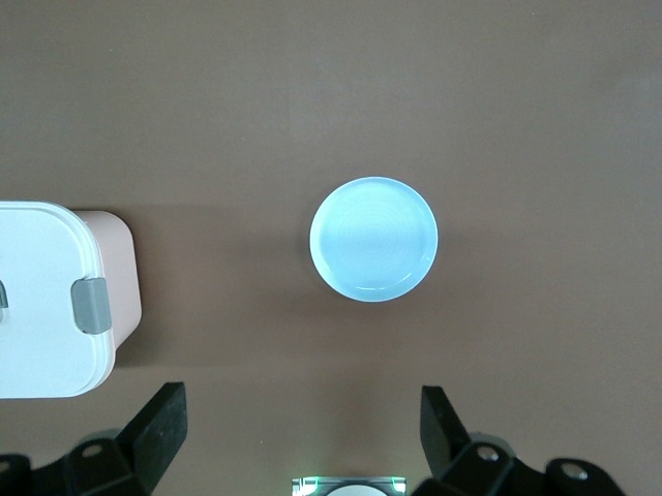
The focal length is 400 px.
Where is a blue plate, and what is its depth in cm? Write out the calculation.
Location: (373, 238)
Edges: (328, 284), (418, 194)
Span in pixels = sqrt((418 - 328)^2 + (284 - 194)^2) = 127 px
True span ≈ 18.4 cm
Distance = focal length * true span / span in pixels = 400 * 18.4 / 127 = 58.0 cm
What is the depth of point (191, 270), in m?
0.61
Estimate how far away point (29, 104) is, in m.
0.56
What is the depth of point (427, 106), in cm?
55.4
